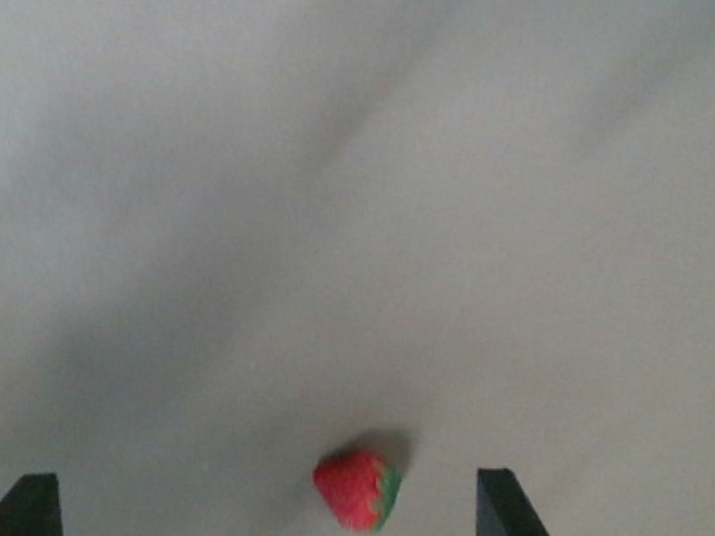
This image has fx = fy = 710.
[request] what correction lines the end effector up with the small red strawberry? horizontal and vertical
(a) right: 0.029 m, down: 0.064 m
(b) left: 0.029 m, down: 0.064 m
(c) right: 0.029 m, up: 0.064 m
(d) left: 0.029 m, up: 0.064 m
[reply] a
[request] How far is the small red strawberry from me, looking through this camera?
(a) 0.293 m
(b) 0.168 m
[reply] a
